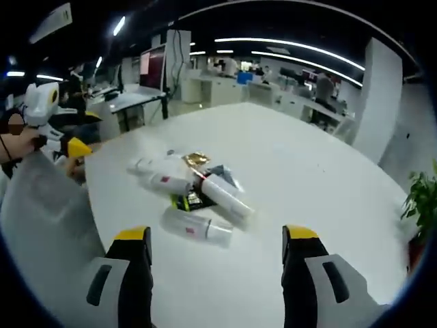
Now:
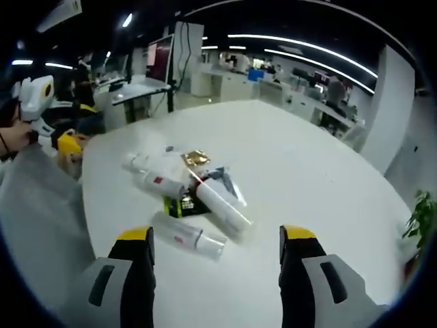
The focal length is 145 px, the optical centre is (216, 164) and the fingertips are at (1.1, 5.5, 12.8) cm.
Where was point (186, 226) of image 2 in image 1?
[195, 218]
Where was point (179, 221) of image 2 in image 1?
[188, 214]
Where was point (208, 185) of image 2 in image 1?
[211, 181]
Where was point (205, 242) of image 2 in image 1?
[215, 231]
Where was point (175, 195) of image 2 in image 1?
[182, 192]
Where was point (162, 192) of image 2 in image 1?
[169, 190]
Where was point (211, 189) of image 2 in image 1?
[214, 184]
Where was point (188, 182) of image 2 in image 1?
[193, 179]
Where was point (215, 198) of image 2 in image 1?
[219, 192]
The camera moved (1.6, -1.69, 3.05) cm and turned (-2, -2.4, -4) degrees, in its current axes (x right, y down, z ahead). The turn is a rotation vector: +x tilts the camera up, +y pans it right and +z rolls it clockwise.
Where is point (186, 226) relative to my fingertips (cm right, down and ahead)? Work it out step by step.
Match in image 1: (195, 218)
Lens distortion: too large to triangulate
Depth by eye ≈ 20.9 cm
Right of the camera ≈ -4.6 cm
Down from the camera ≈ 9.7 cm
From the fingertips = (right, down, depth) - fingertips = (-4.6, 9.7, 20.9) - (1.1, 5.5, 12.8) = (-5.7, 4.2, 8.1) cm
Between the fingers? no
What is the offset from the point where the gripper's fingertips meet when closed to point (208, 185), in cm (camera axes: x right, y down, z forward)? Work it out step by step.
Match in image 1: (211, 181)
Lens distortion: small
Without the rotation = (211, 181) rotated by (2, 2.4, 4) degrees = (216, 176)
Parallax in y = 176 - 185 = -9 px, too small to triangulate
Depth by eye ≈ 26.4 cm
Right of the camera = (x - centre x) * depth / focal length = (208 - 216) * 26.4 / 145 = -1.5 cm
Down from the camera = (y - centre y) * depth / focal length = (185 - 164) * 26.4 / 145 = 3.8 cm
From the fingertips = (right, down, depth) - fingertips = (-1.5, 3.8, 26.4) - (1.1, 5.5, 12.8) = (-2.6, -1.7, 13.6) cm
Between the fingers? no
